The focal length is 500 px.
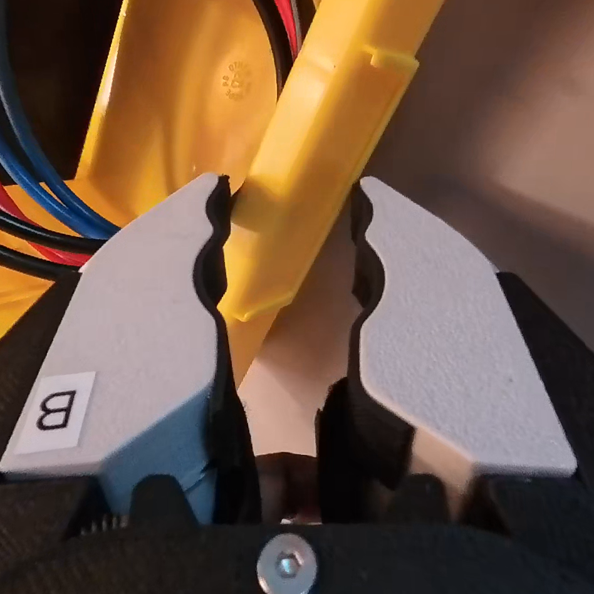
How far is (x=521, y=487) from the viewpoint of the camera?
6.5 centimetres

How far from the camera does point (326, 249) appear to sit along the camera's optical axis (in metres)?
0.177

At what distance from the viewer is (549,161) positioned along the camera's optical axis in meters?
0.127

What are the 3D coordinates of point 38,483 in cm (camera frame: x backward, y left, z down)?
(-6.5, 3.1, 2.1)

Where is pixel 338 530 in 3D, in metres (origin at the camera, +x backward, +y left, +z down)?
(-0.057, -0.004, 0.023)

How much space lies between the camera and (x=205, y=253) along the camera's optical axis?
0.097 m

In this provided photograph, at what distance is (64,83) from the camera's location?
20.0cm

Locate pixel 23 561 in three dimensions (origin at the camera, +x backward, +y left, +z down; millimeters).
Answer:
(-58, 29, 27)

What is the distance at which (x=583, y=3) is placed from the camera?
0.113 m

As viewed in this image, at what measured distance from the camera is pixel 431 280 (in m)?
0.092

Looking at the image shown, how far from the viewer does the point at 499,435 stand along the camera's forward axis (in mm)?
69

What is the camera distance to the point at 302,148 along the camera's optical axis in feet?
0.373
